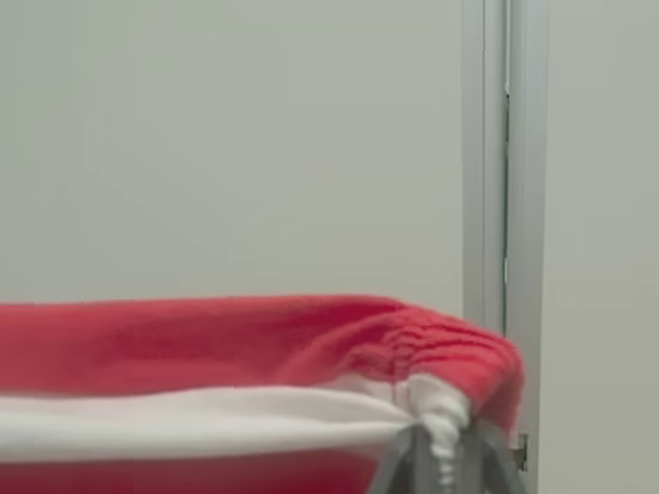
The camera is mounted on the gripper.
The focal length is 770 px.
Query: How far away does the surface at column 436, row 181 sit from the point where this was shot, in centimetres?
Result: It's roughly 68.6 centimetres from the lens.
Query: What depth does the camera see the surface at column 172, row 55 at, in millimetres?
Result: The depth is 782 millimetres.
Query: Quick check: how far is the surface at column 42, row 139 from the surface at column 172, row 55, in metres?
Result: approx 0.170 metres
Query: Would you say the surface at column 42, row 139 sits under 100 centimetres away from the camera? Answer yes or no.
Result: Yes
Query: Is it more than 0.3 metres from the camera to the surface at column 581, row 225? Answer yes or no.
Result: Yes
